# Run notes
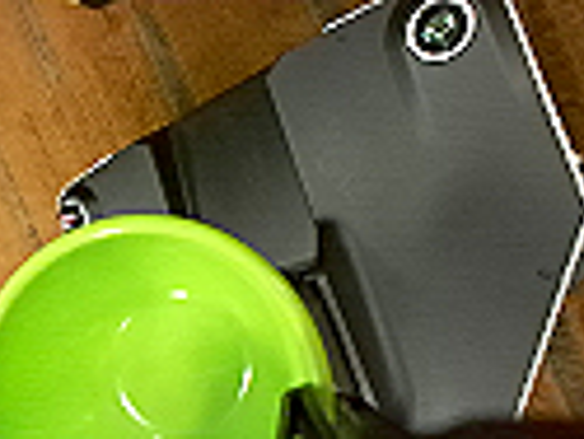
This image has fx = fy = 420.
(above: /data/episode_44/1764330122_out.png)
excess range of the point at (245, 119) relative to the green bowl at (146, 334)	37 cm
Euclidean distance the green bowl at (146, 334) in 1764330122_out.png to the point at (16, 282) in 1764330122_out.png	5 cm
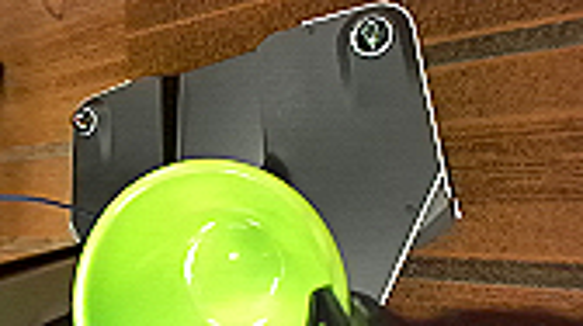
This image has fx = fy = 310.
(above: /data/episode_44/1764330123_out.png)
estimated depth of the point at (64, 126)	100 cm
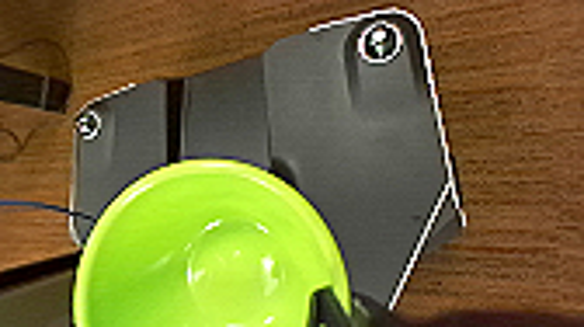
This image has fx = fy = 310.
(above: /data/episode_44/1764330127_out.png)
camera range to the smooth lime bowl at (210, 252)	17 cm
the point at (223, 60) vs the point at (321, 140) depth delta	21 cm
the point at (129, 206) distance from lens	14 cm
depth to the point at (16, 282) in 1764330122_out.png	14 cm
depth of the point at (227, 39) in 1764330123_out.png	81 cm
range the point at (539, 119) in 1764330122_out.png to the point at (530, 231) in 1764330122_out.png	10 cm
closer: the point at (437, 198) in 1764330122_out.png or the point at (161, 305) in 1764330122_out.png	the point at (161, 305) in 1764330122_out.png
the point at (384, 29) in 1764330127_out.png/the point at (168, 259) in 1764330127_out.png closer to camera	the point at (168, 259) in 1764330127_out.png
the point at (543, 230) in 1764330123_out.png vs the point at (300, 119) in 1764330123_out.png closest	the point at (300, 119) in 1764330123_out.png
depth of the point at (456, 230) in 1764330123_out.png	62 cm
